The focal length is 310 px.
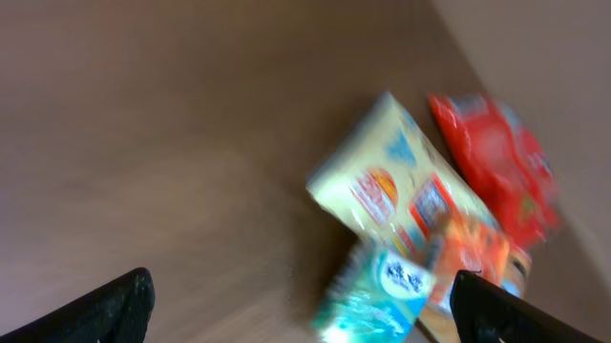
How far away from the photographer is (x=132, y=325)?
0.084 meters

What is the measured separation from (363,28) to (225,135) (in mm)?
197

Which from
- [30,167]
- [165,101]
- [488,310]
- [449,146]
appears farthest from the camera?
[449,146]

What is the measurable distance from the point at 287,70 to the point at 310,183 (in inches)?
4.44

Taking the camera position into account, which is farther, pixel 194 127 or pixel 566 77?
pixel 566 77

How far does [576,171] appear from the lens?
341 millimetres

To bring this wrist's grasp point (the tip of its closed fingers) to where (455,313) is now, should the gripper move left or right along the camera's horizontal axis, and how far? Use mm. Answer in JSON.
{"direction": "right", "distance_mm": 46}

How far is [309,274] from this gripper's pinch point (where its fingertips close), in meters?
0.140

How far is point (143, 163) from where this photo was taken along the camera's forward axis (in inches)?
8.08

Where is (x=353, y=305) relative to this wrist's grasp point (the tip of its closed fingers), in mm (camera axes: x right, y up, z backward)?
(33, -50, -100)

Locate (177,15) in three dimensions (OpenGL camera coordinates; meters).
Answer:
(-0.100, 0.124, -0.245)

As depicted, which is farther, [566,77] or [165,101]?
[566,77]

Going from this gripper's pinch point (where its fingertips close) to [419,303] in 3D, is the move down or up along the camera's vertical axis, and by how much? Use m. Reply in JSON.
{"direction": "down", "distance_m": 0.052}

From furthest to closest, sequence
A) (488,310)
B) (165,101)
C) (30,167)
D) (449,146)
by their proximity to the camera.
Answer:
(449,146) > (165,101) > (30,167) > (488,310)

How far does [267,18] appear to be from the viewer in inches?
11.00

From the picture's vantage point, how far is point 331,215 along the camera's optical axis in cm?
24.9

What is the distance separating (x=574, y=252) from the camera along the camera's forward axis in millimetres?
352

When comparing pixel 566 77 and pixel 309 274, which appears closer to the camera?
pixel 309 274

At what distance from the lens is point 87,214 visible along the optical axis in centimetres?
18.5

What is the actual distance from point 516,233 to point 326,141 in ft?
0.608

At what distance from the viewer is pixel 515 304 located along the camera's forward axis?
69 millimetres

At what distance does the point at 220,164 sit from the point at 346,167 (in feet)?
0.300

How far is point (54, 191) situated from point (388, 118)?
242 millimetres

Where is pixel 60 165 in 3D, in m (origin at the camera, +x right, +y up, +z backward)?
(-0.148, 0.003, -0.187)

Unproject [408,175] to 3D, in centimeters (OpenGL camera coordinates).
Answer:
(8.4, -0.4, -24.6)

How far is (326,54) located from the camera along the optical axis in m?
0.295
